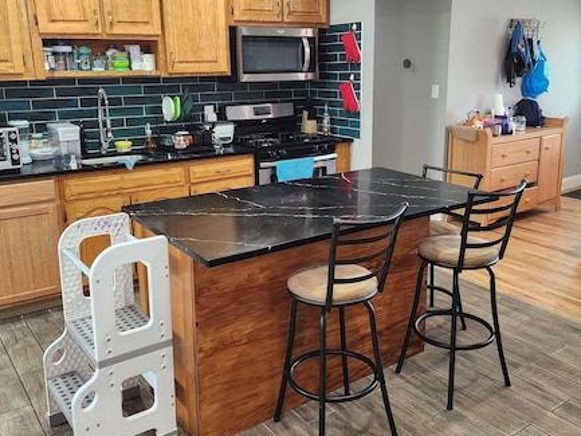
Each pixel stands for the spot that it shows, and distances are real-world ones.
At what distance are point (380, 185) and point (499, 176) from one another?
2.46 metres

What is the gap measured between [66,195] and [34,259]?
1.41 ft

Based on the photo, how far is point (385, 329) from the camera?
2.78 m

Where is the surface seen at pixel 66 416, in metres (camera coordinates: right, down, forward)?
(-0.87, 0.77, 2.23)

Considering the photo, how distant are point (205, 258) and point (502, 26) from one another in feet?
14.8

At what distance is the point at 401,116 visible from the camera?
544 centimetres

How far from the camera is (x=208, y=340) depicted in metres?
2.18

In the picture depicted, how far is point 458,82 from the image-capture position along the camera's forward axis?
16.4 feet

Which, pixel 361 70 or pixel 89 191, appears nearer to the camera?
pixel 89 191

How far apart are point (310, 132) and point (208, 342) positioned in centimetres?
305

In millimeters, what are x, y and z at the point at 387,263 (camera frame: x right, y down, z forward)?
(379, 177, 2149)

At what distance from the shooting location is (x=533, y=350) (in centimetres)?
295

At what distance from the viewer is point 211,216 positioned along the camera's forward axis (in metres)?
2.42

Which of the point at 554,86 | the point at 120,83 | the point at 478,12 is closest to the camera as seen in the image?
the point at 120,83

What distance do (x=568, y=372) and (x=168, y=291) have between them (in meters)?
2.01

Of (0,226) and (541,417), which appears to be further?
(0,226)

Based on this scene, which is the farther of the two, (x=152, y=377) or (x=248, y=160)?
(x=248, y=160)

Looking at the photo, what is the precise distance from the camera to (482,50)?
510 centimetres

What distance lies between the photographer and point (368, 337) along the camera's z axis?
2.71 m

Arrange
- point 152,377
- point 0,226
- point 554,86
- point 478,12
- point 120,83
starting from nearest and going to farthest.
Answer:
1. point 152,377
2. point 0,226
3. point 120,83
4. point 478,12
5. point 554,86

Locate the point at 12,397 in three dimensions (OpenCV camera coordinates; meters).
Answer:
(-1.29, 0.84, 2.69)

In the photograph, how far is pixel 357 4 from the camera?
440 cm

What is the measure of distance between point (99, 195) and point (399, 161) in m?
3.07
